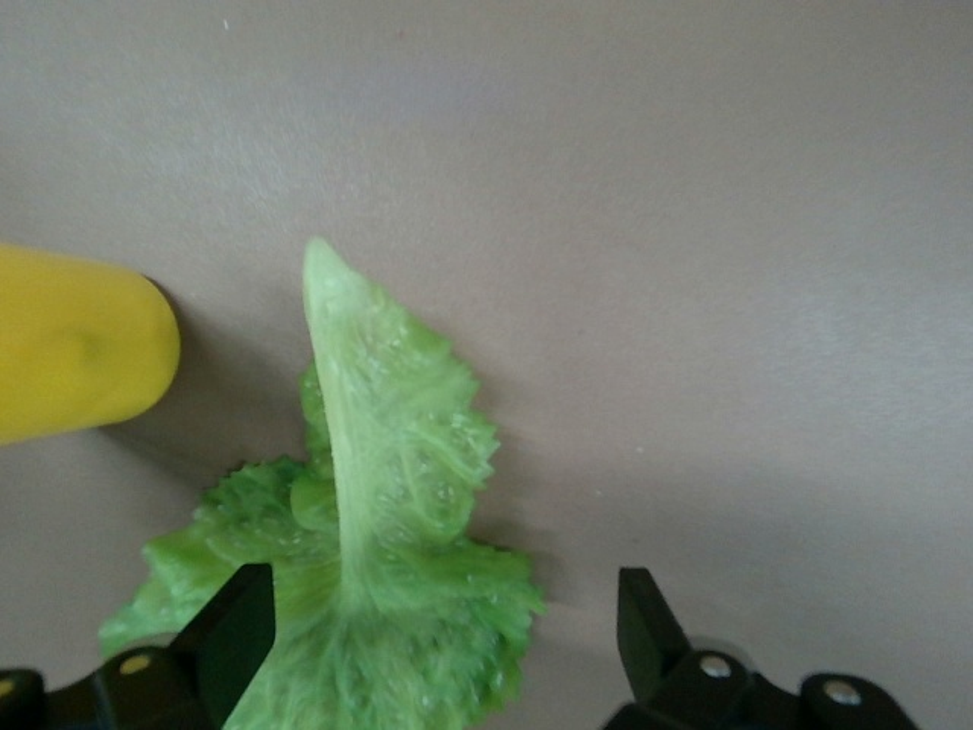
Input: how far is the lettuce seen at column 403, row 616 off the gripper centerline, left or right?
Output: Compared with the fingertips, the lettuce seen at column 403, row 616 sits off to the side by 1.3 cm left.
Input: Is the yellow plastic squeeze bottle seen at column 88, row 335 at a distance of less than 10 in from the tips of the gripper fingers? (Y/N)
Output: Y
